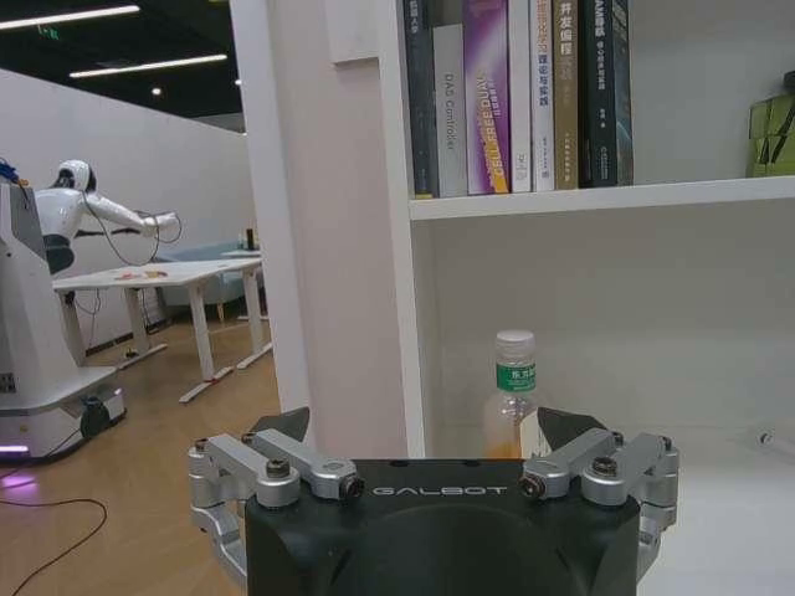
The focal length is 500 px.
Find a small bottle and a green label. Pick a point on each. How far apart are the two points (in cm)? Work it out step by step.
Small bottle: at (512, 404), depth ~ 50.9 cm
Green label: at (514, 379), depth ~ 50.5 cm
Offset in the image plane ~ 2.6 cm
Depth offset = 50.9 - 50.5 = 0.4 cm
Distance = sqrt(offset in the image plane**2 + depth offset**2) = sqrt(2.6**2 + 0.4**2) = 2.6 cm
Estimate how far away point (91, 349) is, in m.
3.82
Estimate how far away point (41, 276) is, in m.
2.19
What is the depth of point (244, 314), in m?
4.79
